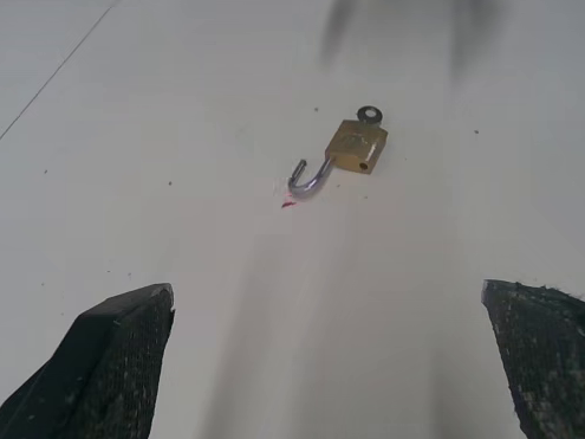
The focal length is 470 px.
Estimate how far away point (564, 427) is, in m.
0.075
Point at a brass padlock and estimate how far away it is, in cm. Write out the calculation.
Pixel: (358, 141)
Edge pixels: (302, 198), (379, 125)
Size in the image = sqrt((379 - 302)^2 + (198 - 125)^2) = 106 px
Physical size ≈ 5.1 cm
Distance from the camera = focal length * physical size / size in the image = 470 * 5.1 / 106 = 22.6 cm
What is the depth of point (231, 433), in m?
0.167
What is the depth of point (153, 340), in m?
0.090
